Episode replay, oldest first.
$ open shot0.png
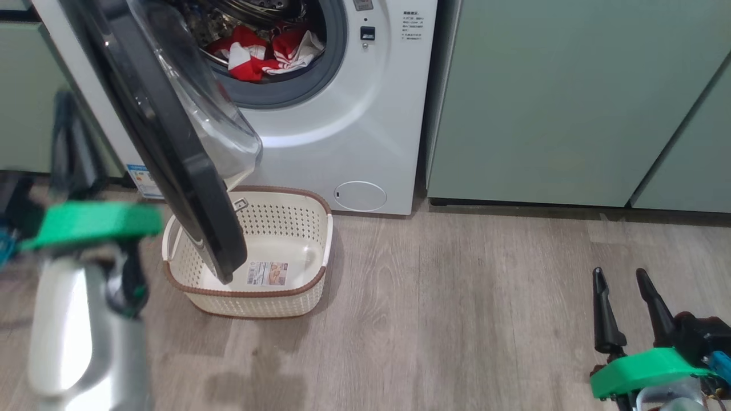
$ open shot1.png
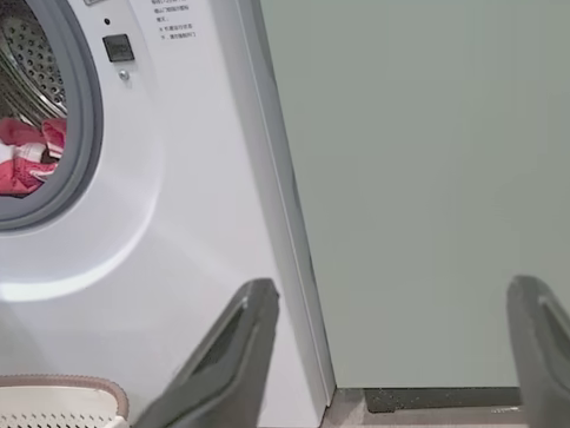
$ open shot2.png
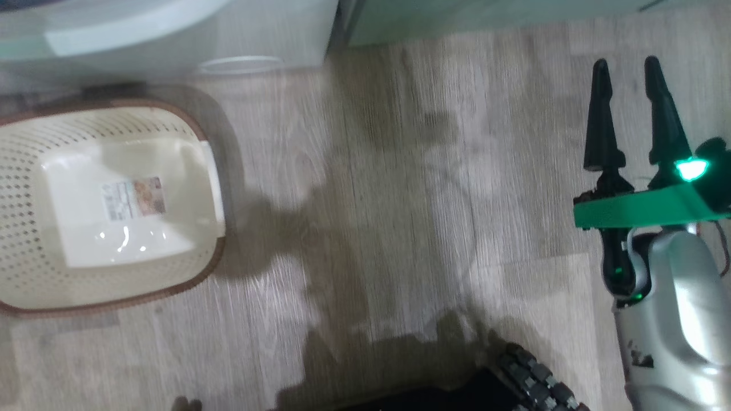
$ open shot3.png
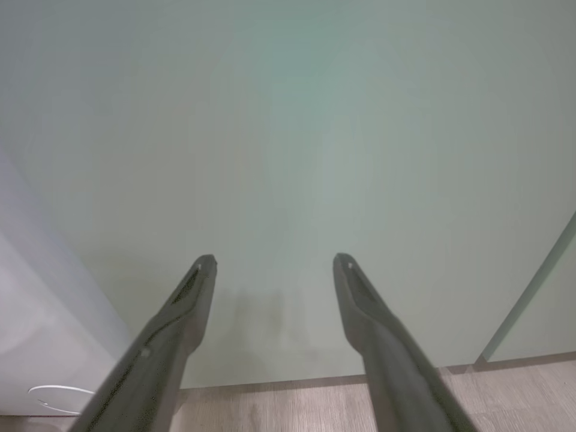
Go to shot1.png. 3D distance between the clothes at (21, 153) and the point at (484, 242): 0.55 metres.
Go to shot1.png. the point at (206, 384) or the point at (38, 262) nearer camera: The point at (206, 384).
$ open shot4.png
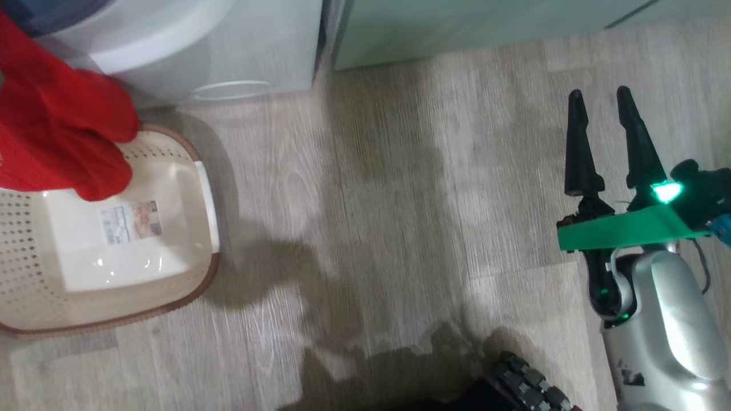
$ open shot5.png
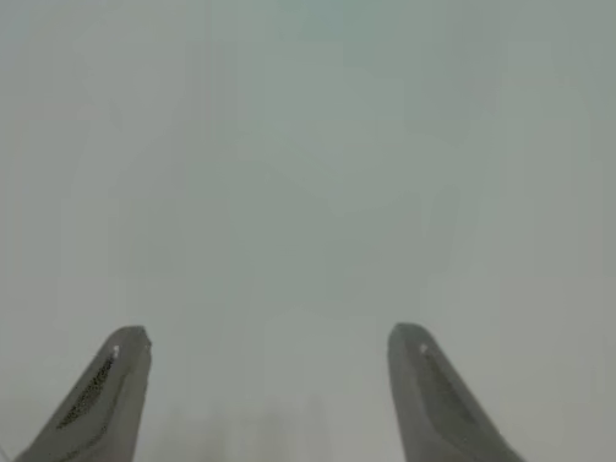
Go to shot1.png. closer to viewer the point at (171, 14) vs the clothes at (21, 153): The point at (171, 14).
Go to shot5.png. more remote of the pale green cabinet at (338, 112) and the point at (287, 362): The point at (287, 362).
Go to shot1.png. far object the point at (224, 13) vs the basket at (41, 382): The basket at (41, 382).
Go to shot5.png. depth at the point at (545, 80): 0.23 metres.
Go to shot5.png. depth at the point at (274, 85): 0.22 metres.
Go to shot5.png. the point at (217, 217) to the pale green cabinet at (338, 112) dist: 0.06 metres.
